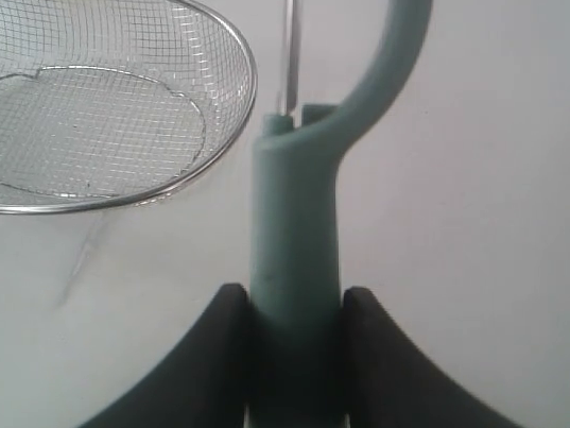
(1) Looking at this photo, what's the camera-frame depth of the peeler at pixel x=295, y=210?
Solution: 106 mm.
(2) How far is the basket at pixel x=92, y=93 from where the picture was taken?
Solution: 439 mm.
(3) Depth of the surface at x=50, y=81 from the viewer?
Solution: 447 mm.
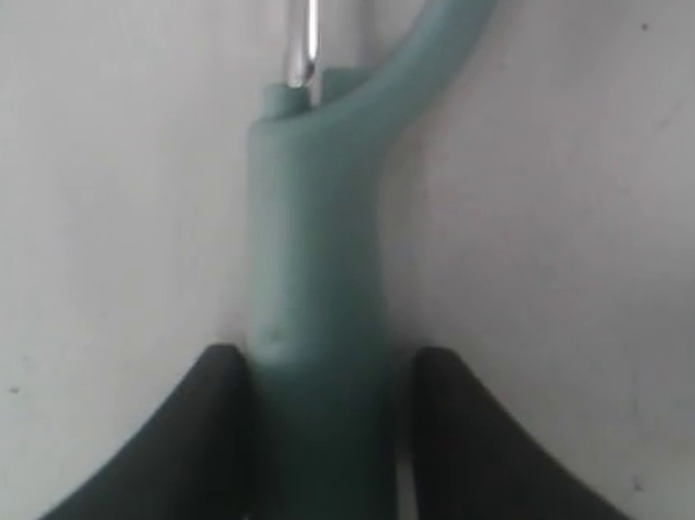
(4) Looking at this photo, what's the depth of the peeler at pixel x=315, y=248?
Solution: 102 mm.
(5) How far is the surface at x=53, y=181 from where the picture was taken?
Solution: 112 mm.
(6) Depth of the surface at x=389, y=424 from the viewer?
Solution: 113 mm.
